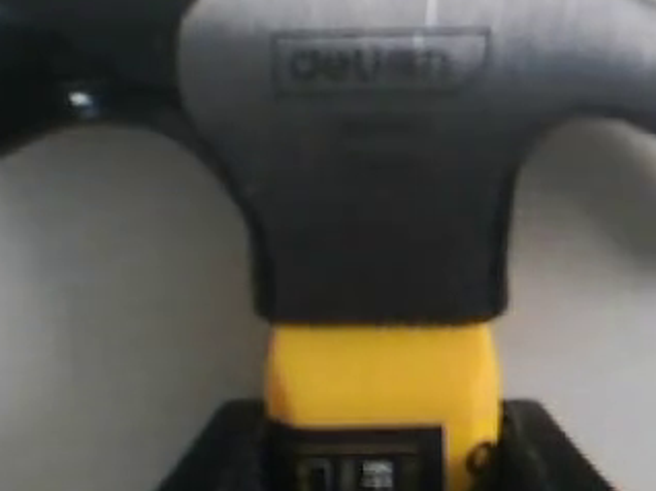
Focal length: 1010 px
Query: What depth does the camera see the spot at (353, 137) at?
Result: 8.7 centimetres
Query: What depth does the camera see the spot at (372, 304) at?
Result: 9.4 centimetres
Query: What depth does the camera see the spot at (75, 44) at?
Result: 8.8 centimetres
Query: What depth does the camera see the spot at (300, 316) at?
Result: 9.5 centimetres
